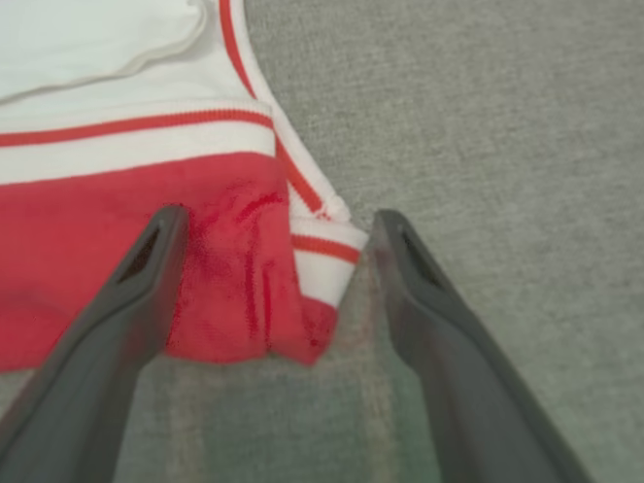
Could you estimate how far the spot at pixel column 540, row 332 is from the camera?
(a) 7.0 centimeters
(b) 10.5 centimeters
b
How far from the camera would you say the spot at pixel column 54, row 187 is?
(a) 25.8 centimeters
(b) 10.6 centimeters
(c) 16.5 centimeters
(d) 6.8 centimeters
b
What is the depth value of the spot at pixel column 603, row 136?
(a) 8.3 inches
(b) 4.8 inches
b
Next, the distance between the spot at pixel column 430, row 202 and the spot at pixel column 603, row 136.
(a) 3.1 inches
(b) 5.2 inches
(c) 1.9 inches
c
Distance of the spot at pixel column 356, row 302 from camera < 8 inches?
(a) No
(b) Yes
b
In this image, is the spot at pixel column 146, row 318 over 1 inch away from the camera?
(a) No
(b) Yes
b
